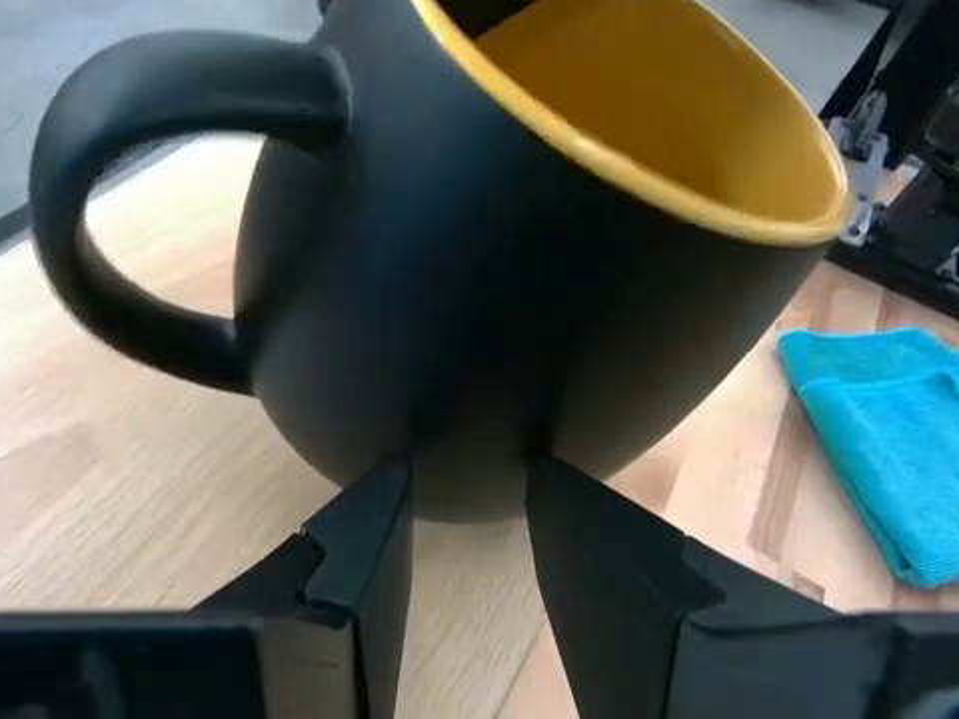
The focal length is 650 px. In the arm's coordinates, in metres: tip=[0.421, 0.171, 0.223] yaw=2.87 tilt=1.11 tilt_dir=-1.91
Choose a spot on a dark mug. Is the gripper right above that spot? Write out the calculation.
Dark mug: at (548, 208)
Spot straight below the gripper: (472, 479)
Gap right in the image ≈ 0.000 m
Gap up in the image ≈ 0.009 m
Image right, in the arm's axes = (cos(yaw), sin(yaw)) = (cos(2.87), sin(2.87)) = (-0.963, 0.268)
Image up, in the arm's axes = (-sin(yaw), cos(yaw)) = (-0.268, -0.963)
Move = gap right × image right + gap up × image up = 0.000 × (-0.963, 0.268) + 0.009 × (-0.268, -0.963) = (-0.002, -0.009) m
Target = tip + move = (0.421, 0.171) + (-0.002, -0.009) = (0.419, 0.162) m
Length of the move = √((-0.002)² + (-0.009)²) = 0.009 m
Lined up (within 0.02 m)? 0.009 < 0.02, so yes
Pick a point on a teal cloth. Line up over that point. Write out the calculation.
Teal cloth: at (938, 456)
Spot straight below the gripper: (472, 479)
Gap right in the image ≈ 0.325 m
Gap up in the image ≈ 0.161 m
Image right, in the arm's axes = (cos(yaw), sin(yaw)) = (cos(2.87), sin(2.87)) = (-0.963, 0.268)
Image up, in the arm's axes = (-sin(yaw), cos(yaw)) = (-0.268, -0.963)
Move = gap right × image right + gap up × image up = 0.325 × (-0.963, 0.268) + 0.161 × (-0.268, -0.963) = (-0.356, -0.068) m
Target = tip + move = (0.421, 0.171) + (-0.356, -0.068) = (0.065, 0.103) m
Length of the move = √((-0.356)² + (-0.068)²) = 0.362 m
Lined up before moving (within 0.02 m)? 0.362 ≥ 0.02, so no
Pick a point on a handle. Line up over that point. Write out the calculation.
Handle: at (174, 82)
Spot straight below the gripper: (472, 479)
Gap right in the image ≈ -0.049 m
Gap up in the image ≈ 0.022 m
Image right, in the arm's axes = (cos(yaw), sin(yaw)) = (cos(2.87), sin(2.87)) = (-0.963, 0.268)
Image up, in the arm's axes = (-sin(yaw), cos(yaw)) = (-0.268, -0.963)
Move = gap right × image right + gap up × image up = -0.049 × (-0.963, 0.268) + 0.022 × (-0.268, -0.963) = (0.041, -0.034) m
Target = tip + move = (0.421, 0.171) + (0.041, -0.034) = (0.462, 0.137) m
Length of the move = √(0.041² + (-0.034)²) = 0.053 m
Lined up before moving (within 0.02 m)? 0.053 ≥ 0.02, so no
